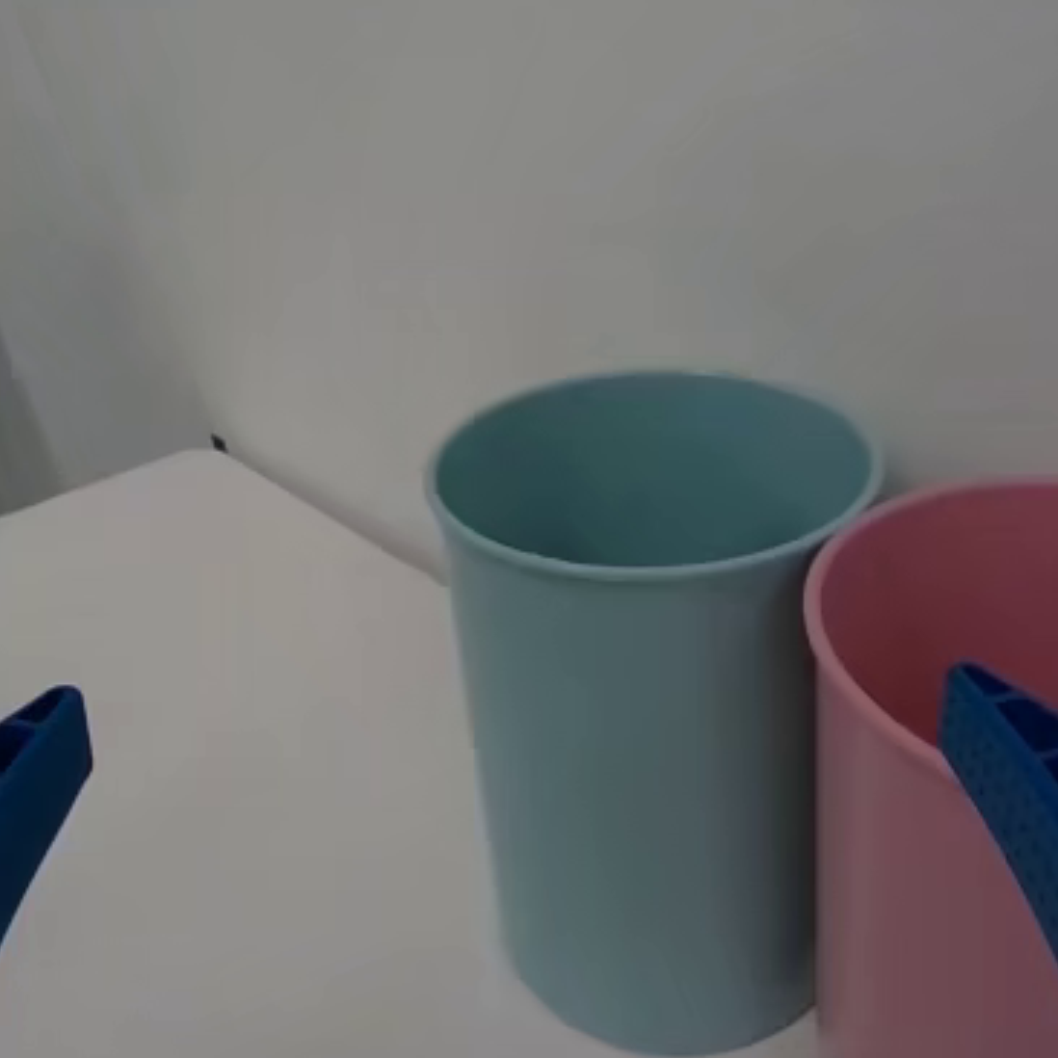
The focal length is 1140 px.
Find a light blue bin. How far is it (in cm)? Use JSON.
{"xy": [651, 700], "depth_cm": 36.3}
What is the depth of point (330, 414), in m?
0.827
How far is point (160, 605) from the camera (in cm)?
76.7
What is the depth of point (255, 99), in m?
0.763
